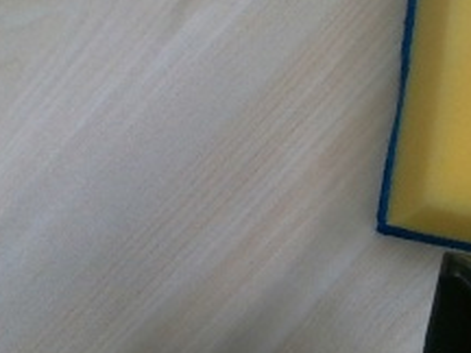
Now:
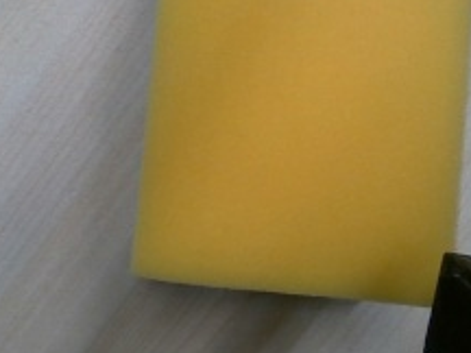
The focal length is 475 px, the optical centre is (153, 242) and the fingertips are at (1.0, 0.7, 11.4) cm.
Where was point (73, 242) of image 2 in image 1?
[311, 200]
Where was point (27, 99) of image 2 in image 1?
[276, 74]
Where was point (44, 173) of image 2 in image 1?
[287, 137]
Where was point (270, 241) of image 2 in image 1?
out of view
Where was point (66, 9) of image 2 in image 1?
[316, 1]
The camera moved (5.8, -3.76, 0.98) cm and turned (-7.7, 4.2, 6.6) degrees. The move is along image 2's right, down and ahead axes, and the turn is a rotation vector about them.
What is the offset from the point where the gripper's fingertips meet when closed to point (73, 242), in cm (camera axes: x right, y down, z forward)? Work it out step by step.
Match in image 1: (311, 200)
Lens distortion: small
Without the rotation = (311, 200) rotated by (7.7, -4.2, -6.6) degrees = (267, 120)
Parallax in x = 267 - 73 = 194 px
Pixels from centre = 267 - 153 = 114 px
Depth = (focal length · move right - pixels from centre · move ahead) / parallax = (475 · 5.8 - 114 · 0.98) / 194 = (2755 - 111.72) / 194 = 2643.28 / 194 = 13.6 cm
Right of the camera = (x - centre x) · depth / focal length = (73 - 153) · 13.6 / 475 = -2.3 cm
Down from the camera = (y - centre y) · depth / focal length = (242 - 242) · 13.6 / 475 = 0.0 cm
Offset = (right, down, depth) - fingertips = (-2.3, 0.0, 13.6) - (1.0, 0.7, 11.4) = (-3.3, -0.7, 2.2) cm
Between the fingers? no
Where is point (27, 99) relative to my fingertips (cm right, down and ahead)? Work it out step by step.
Match in image 1: (276, 74)
Lens distortion: small
Without the rotation = (276, 74) rotated by (7.7, -4.2, -6.6) degrees = (221, -11)
Parallax in x = 221 - 27 = 194 px
Pixels from centre = 221 - 153 = 68 px
Depth = (focal length · move right - pixels from centre · move ahead) / parallax = (475 · 5.8 - 68 · 0.98) / 194 = (2755 - 66.64) / 194 = 2688.36 / 194 = 13.9 cm
Right of the camera = (x - centre x) · depth / focal length = (27 - 153) · 13.9 / 475 = -3.7 cm
Down from the camera = (y - centre y) · depth / focal length = (99 - 242) · 13.9 / 475 = -4.2 cm
Offset = (right, down, depth) - fingertips = (-3.7, -4.2, 13.9) - (1.0, 0.7, 11.4) = (-4.7, -4.9, 2.5) cm
Between the fingers? no
